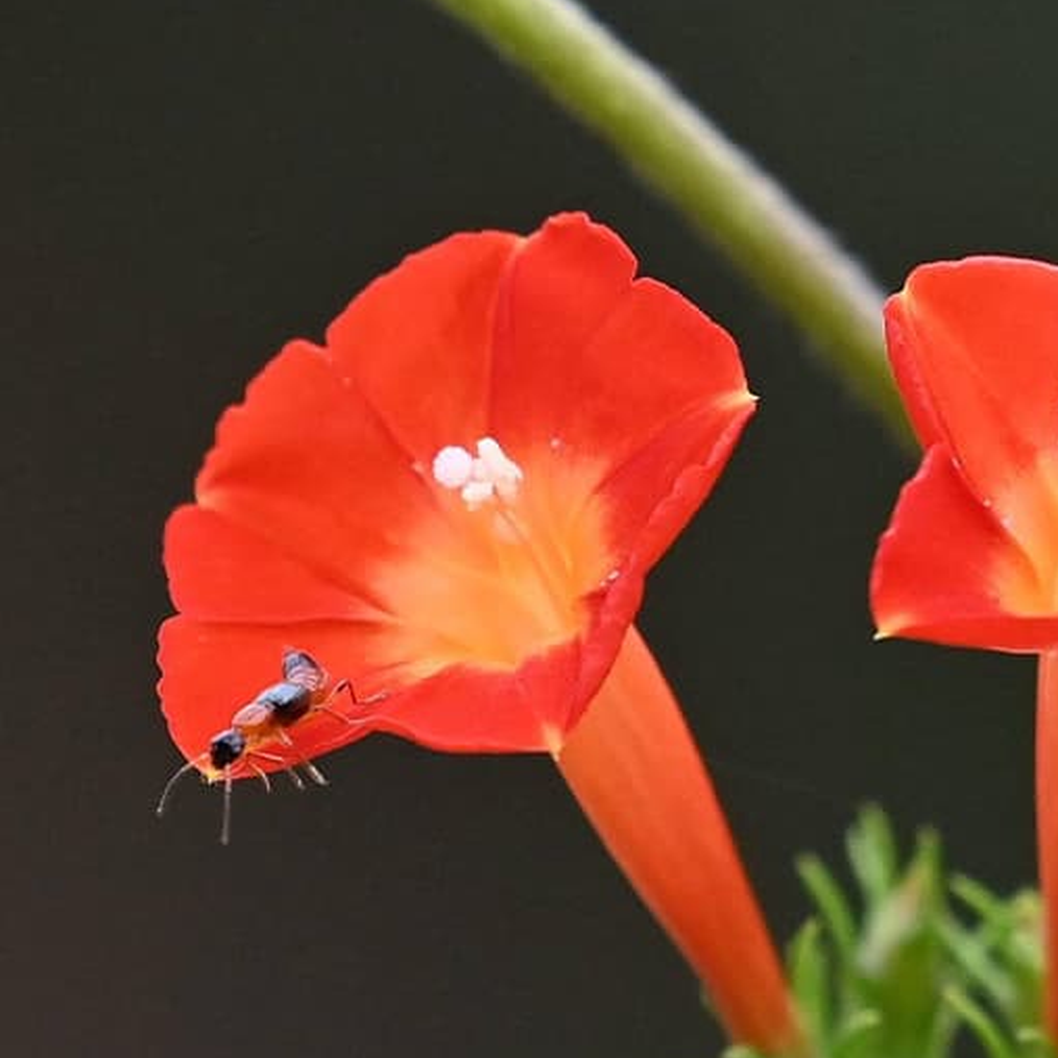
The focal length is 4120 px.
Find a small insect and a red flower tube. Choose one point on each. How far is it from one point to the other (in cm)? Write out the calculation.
Small insect: at (268, 733), depth ≈ 13.4 cm
Red flower tube: at (483, 554), depth ≈ 14.0 cm
Difference in the image plane ≈ 0.9 cm
Depth difference = 14.0 - 13.4 = 0.6 cm
Straight-line distance = sqrt(difference in the image plane^2 + depth difference^2) = sqrt(0.9^2 + 0.6^2) = 1.1 cm
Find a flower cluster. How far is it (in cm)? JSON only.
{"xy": [620, 426], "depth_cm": 13.5}
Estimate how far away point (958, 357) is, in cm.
13.2
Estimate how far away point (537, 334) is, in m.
0.136
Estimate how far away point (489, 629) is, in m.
0.142
